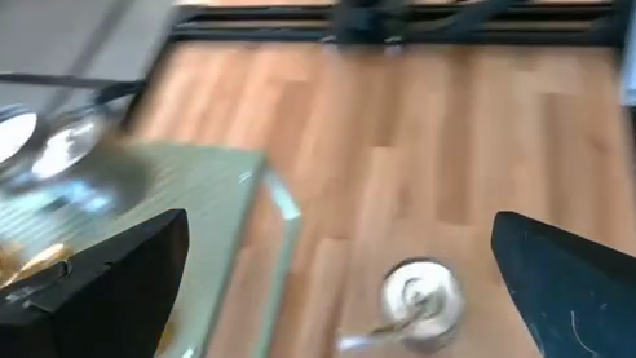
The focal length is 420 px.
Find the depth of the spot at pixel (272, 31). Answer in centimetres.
The depth is 73.2 centimetres.
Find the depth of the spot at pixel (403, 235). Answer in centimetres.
The depth is 52.4 centimetres.
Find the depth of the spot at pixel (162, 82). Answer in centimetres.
The depth is 73.3 centimetres.
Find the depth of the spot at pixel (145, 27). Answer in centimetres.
The depth is 217.2 centimetres.
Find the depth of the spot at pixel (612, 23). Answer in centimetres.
The depth is 58.8 centimetres.
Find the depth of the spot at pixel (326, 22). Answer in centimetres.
The depth is 72.1 centimetres.
